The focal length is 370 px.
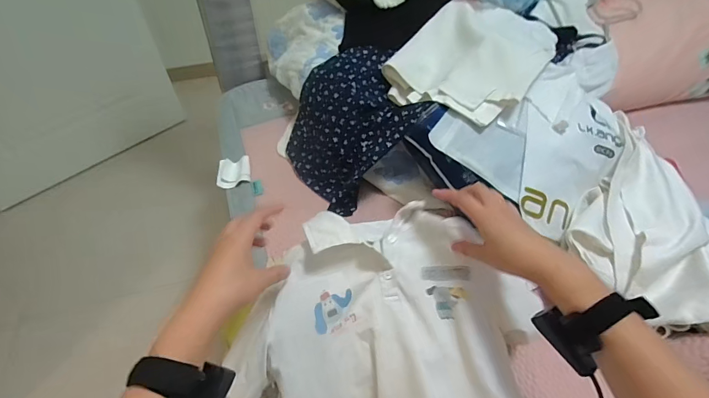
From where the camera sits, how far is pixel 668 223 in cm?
55.1

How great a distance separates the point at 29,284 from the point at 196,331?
1.576 meters

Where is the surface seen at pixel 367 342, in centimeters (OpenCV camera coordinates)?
(1.5, 17.4, 44.8)

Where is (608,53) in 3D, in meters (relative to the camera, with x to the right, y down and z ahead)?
(0.495, -0.283, 0.726)

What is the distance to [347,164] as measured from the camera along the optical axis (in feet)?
2.304

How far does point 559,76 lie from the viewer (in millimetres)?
629

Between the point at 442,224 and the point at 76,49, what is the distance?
1.818m

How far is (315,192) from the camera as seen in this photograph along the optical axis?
0.725 metres

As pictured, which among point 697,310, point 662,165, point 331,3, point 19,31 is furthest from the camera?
point 19,31

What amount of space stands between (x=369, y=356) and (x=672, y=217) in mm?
498

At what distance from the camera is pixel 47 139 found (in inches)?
62.40

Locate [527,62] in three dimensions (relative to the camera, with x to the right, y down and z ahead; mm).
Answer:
(283, -224, 609)

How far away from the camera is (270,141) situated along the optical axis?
81.1 centimetres

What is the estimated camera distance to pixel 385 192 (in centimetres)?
71.1

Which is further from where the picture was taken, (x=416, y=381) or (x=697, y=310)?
(x=697, y=310)

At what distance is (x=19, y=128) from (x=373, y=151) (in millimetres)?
1629

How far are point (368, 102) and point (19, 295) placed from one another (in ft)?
5.046

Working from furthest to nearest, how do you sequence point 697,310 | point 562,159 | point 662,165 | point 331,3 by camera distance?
point 331,3 → point 662,165 → point 562,159 → point 697,310

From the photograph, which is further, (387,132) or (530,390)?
(387,132)

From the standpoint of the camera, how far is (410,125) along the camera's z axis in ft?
2.033

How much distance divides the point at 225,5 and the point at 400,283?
79.1 cm

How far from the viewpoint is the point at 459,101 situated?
59.1 cm

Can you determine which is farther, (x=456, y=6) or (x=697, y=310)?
(x=456, y=6)
